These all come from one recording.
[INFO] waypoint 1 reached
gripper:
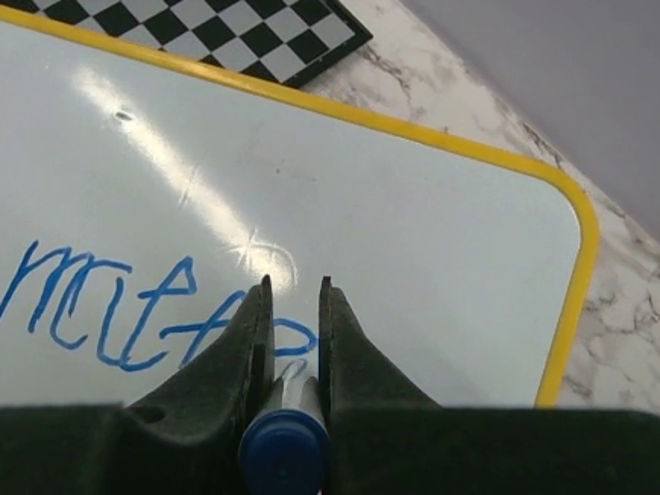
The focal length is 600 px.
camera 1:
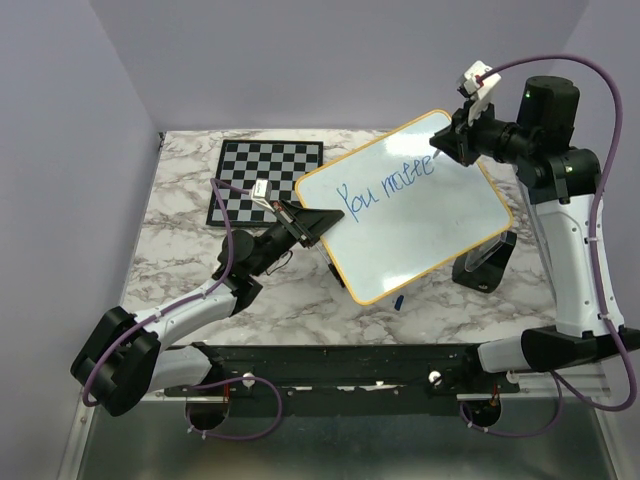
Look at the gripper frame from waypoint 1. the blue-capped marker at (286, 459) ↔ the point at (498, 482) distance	0.033 m
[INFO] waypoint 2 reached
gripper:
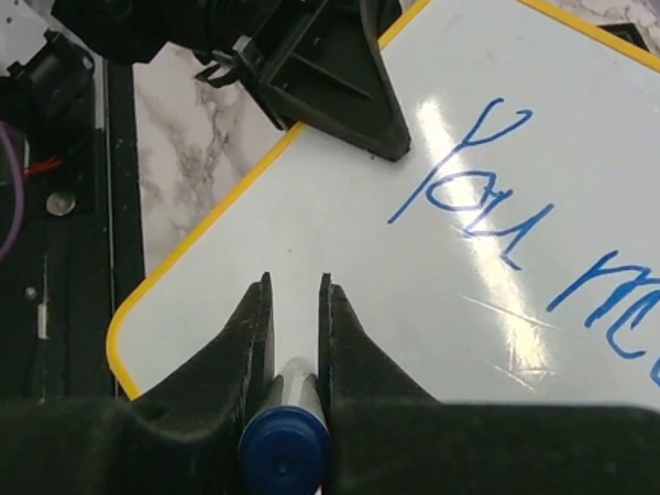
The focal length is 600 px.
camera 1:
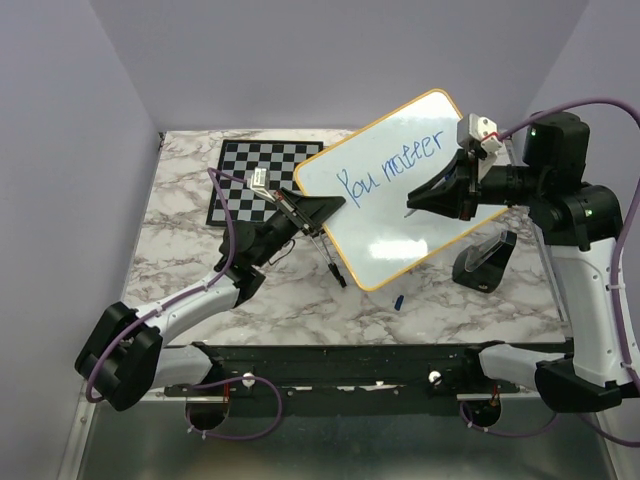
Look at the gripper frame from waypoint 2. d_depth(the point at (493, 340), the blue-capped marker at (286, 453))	0.173 m
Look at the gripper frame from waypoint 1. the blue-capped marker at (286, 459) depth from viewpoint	0.064 m
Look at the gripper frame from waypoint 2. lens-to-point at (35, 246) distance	0.611 m
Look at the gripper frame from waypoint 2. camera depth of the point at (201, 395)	0.082 m
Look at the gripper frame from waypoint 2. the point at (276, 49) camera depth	0.303 m
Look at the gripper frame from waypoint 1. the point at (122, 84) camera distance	0.238 m
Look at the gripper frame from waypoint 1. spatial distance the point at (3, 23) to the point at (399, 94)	0.477 m
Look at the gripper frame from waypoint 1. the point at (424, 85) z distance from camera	0.668 m
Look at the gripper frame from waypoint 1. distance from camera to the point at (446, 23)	0.677 m
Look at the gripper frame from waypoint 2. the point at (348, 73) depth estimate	0.297 m
